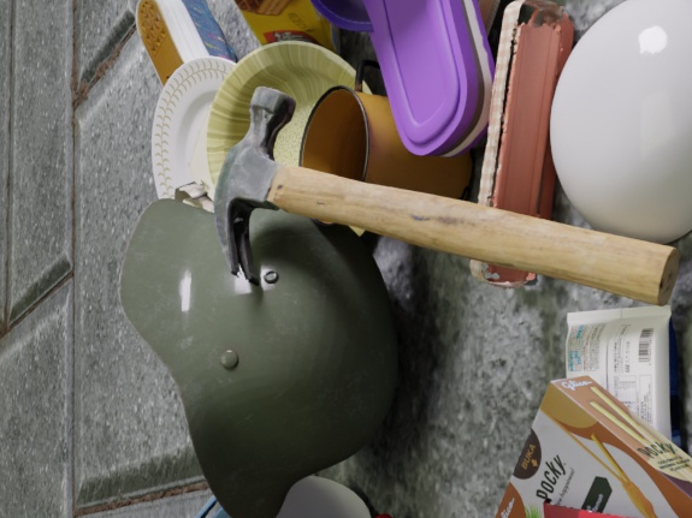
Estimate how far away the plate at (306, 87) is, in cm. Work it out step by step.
Edge pixels: (318, 45), (216, 186)
Actual span across the line of sight ≈ 14.8 cm
Span in pixels = √((318 - 216)² + (186 - 45)²) = 174 px
Focal length ≈ 1100 px
Distance = focal length × actual span / span in pixels = 1100 × 14.8 / 174 = 93.6 cm
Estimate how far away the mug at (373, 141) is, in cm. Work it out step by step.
Edge pixels: (307, 118), (472, 160)
Actual span across the line of sight ≈ 12.5 cm
Span in pixels = √((472 - 307)² + (160 - 118)²) = 170 px
Distance = focal length × actual span / span in pixels = 1100 × 12.5 / 170 = 80.9 cm
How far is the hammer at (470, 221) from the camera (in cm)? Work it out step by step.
Edge pixels: (244, 136), (664, 303)
Actual span across the line of sight ≈ 27.9 cm
Span in pixels = √((664 - 244)² + (303 - 136)²) = 452 px
Distance = focal length × actual span / span in pixels = 1100 × 27.9 / 452 = 67.9 cm
